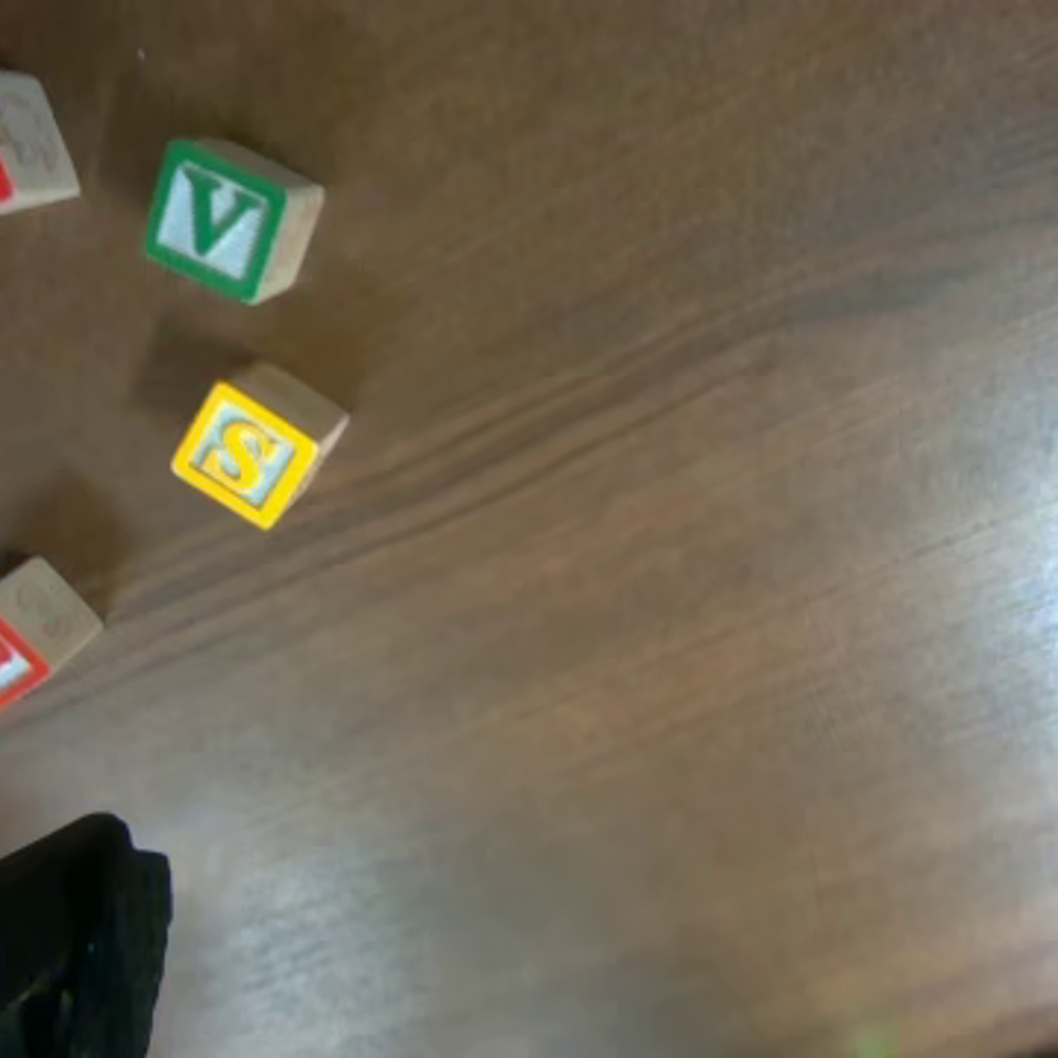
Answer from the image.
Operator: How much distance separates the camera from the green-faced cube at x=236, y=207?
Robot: 22.8 cm
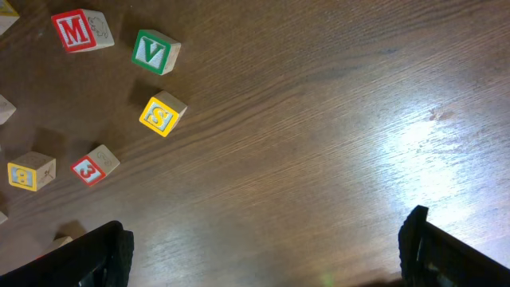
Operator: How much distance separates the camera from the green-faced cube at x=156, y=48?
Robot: 22.5 cm
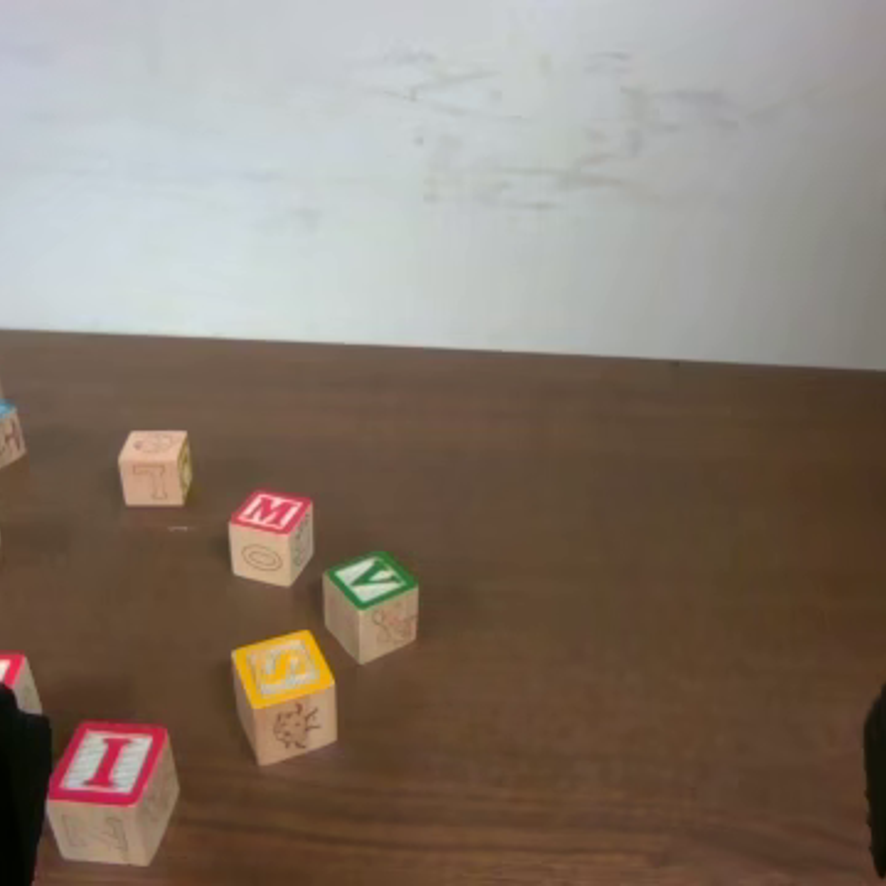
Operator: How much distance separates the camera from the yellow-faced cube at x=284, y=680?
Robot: 28.4 cm
